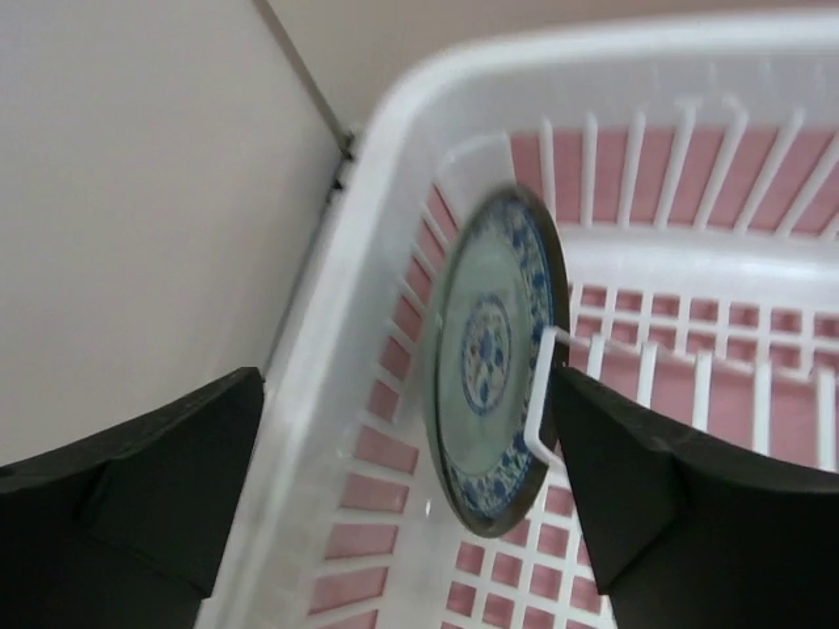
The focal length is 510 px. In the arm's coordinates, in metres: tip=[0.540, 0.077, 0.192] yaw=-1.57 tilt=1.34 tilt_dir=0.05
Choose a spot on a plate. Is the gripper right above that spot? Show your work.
Plate: at (502, 285)
Where the gripper would land: (420, 397)
Error right in the picture ~ 0.026 m
Error up in the picture ~ 0.062 m
Picture right, in the arm's axes = (cos(yaw), sin(yaw)) = (cos(-1.57), sin(-1.57)) = (0.001, -1.000)
Picture up, in the arm's axes = (-sin(yaw), cos(yaw)) = (1.000, 0.001)
Move = error right * picture right + error up * picture up = 0.026 * (0.001, -1.000) + 0.062 * (1.000, 0.001) = (0.062, -0.026) m
Goal = tip + move = (0.540, 0.077) + (0.062, -0.026) = (0.602, 0.051) m
Distance to move = sqrt(0.062**2 + (-0.026)**2) = 0.067 m
Lined up (within 0.02 m)? 0.067 >= 0.02, so no
